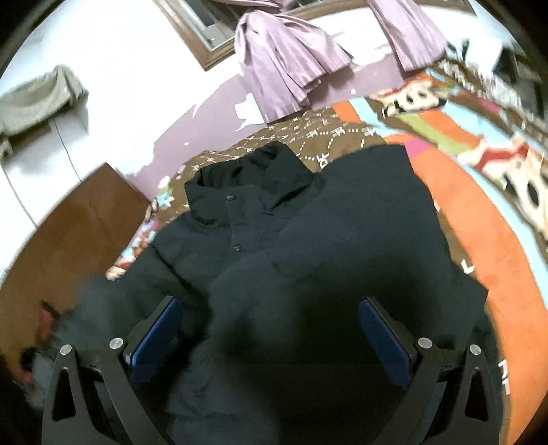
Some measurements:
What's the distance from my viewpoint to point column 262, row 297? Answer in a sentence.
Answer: I'd estimate 19.0 centimetres.
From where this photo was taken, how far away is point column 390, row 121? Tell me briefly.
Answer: Close to 49.6 centimetres.
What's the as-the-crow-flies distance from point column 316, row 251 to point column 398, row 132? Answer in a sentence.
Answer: It comes to 28.8 centimetres.
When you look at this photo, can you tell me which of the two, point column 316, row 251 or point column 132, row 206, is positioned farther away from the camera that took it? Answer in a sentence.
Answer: That would be point column 132, row 206.
